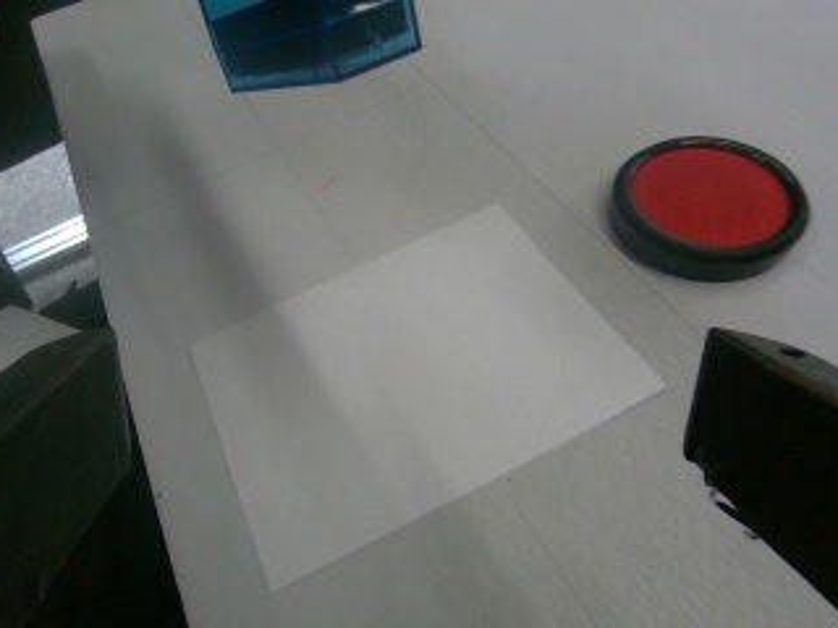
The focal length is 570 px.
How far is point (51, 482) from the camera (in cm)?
6.3
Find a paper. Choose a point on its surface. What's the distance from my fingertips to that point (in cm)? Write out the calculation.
Where the fingertips would meet: pixel (397, 346), depth ≈ 11.2 cm
Paper: pixel (412, 378), depth ≈ 21.2 cm
Forward = object depth − fingertip depth = 21.2 − 11.2 = 10.0 cm
Right of the fingertips ≈ 1.3 cm
Down from the fingertips ≈ 1.8 cm
Straight-line distance = √(forward² + right² + down²) = √(10.0² + 1.3² + 1.8²) = 10.2 cm
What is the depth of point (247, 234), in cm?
26.7
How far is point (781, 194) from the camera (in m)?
0.22
